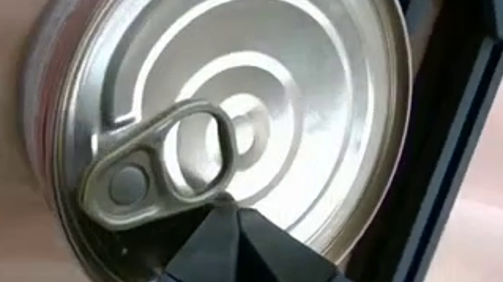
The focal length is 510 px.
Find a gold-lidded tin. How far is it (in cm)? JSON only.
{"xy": [240, 18], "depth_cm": 11.4}
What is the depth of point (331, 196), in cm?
13.7
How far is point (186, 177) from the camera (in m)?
0.115
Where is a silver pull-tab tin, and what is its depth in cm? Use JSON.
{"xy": [128, 191], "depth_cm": 10.5}
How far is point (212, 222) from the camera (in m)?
0.096
